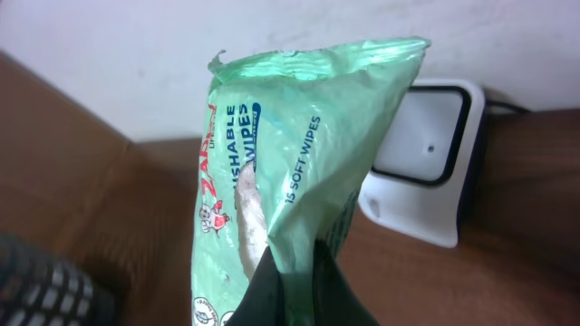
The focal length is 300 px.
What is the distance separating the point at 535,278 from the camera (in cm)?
21.1

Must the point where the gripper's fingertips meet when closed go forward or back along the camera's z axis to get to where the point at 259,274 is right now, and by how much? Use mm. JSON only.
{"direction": "back", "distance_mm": 20}

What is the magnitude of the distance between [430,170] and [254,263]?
0.576 feet

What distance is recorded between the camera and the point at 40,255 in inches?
15.46

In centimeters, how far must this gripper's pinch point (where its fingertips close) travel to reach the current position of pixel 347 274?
21.4

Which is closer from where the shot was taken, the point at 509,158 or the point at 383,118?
the point at 383,118

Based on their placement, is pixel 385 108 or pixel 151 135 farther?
pixel 151 135

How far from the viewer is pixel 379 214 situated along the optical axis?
26.0 centimetres

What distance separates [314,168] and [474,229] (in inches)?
9.14

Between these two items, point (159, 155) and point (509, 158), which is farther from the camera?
point (159, 155)

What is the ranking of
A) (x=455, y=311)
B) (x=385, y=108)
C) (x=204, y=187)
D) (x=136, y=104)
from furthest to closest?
(x=136, y=104) → (x=455, y=311) → (x=204, y=187) → (x=385, y=108)

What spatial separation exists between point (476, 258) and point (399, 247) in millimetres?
62

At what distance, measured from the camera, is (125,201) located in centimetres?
63.5

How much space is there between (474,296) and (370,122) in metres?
0.213

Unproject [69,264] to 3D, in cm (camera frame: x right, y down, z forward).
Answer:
(-32.6, 15.4, 43.6)

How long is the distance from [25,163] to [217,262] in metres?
0.778

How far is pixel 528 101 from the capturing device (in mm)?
268

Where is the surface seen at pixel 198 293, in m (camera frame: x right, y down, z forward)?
(-0.036, 0.053, 0.118)

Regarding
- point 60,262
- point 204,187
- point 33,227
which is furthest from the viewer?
point 33,227

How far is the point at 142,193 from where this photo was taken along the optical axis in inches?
24.03

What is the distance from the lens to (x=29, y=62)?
626 millimetres

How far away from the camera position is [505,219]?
0.792 ft

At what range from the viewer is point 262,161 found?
0.090 meters

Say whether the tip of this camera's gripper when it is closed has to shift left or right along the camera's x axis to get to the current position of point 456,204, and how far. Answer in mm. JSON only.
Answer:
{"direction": "right", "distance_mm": 120}

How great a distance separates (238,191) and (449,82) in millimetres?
214

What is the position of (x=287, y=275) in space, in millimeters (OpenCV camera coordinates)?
(0, 31, 80)

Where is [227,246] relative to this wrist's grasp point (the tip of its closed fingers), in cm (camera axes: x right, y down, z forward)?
(-2.2, -0.4, 1.2)
